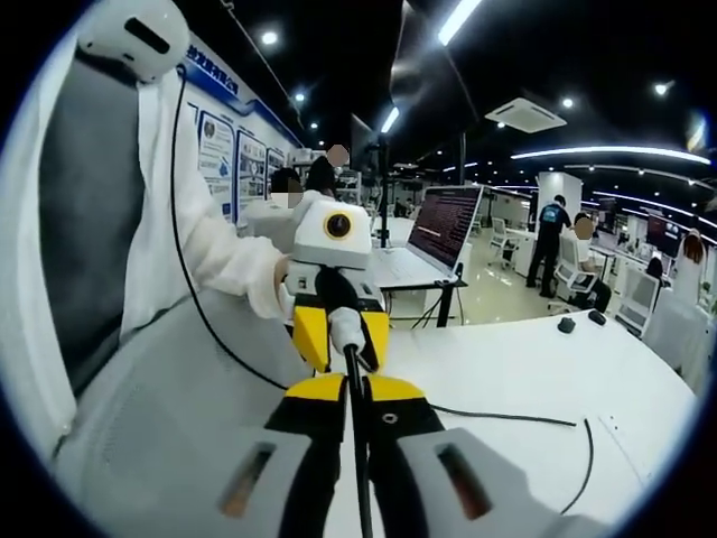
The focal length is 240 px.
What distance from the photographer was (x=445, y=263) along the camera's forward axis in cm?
59.3

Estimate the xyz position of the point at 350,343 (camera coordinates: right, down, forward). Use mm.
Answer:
(-5, 44, 136)

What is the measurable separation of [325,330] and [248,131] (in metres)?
2.970

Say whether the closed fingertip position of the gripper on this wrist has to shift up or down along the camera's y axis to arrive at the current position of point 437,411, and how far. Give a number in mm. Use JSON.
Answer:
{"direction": "down", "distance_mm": 188}

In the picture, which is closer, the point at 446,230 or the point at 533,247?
the point at 446,230

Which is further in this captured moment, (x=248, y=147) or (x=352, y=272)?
(x=248, y=147)

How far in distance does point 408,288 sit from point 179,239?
0.472 meters

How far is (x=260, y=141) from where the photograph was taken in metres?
2.608

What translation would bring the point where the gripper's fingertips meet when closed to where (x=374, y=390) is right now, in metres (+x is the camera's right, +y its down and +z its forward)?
(0.003, -0.010, -0.033)

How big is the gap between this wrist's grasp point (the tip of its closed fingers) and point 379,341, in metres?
0.034

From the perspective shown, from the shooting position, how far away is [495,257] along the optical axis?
13.474 feet

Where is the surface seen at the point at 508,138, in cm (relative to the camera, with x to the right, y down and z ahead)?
(292.7, -258.4, 342.7)

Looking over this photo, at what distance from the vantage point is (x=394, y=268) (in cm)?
65.1

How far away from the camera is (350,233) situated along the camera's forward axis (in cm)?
21.9

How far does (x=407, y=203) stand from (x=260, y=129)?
3.111m

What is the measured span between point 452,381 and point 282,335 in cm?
34.2

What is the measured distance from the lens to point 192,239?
0.263m

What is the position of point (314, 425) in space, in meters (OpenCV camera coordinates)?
(-0.015, 0.052, 0.066)

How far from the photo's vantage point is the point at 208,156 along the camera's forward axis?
161.4cm

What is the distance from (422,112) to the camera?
1.846 ft

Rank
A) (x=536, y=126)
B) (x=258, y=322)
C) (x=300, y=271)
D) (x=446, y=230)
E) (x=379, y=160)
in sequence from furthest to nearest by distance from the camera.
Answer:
(x=536, y=126) > (x=379, y=160) > (x=446, y=230) > (x=258, y=322) > (x=300, y=271)

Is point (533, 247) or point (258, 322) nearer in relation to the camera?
point (258, 322)

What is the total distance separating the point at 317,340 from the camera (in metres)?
0.149

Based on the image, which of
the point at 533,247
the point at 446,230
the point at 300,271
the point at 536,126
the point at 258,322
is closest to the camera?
the point at 300,271

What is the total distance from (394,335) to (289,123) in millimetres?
4070

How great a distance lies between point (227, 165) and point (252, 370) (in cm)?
236.6

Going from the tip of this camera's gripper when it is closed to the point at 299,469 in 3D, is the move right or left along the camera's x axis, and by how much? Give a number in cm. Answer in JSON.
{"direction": "left", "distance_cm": 1.9}
